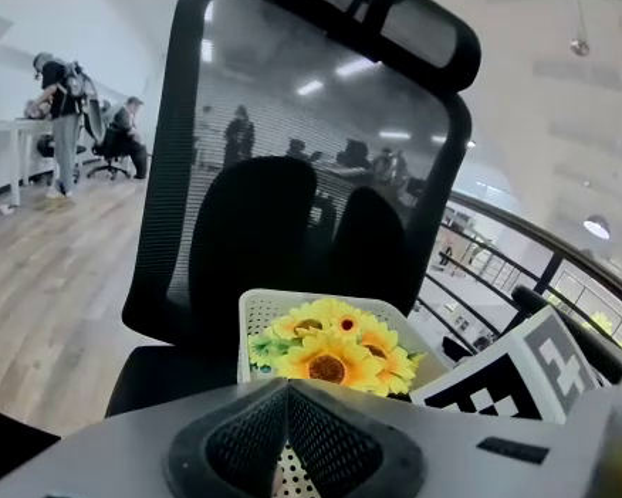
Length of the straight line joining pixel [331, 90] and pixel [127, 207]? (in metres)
2.164
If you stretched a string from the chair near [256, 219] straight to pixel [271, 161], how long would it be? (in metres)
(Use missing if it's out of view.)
0.072
